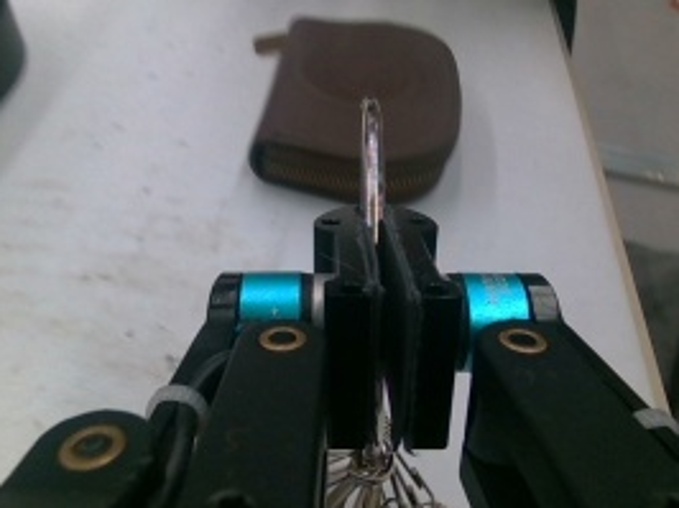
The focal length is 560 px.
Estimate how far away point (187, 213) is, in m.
0.227
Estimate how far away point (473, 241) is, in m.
0.229
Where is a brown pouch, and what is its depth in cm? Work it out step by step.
Pixel: (350, 62)
Edges: (275, 87), (458, 135)
Size in pixels = sqrt((458 - 275)^2 + (135 - 87)^2) = 189 px
Physical size: about 8.1 cm
Depth = focal length * physical size / size in pixels = 560 * 8.1 / 189 = 24.0 cm
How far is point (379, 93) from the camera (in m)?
0.241
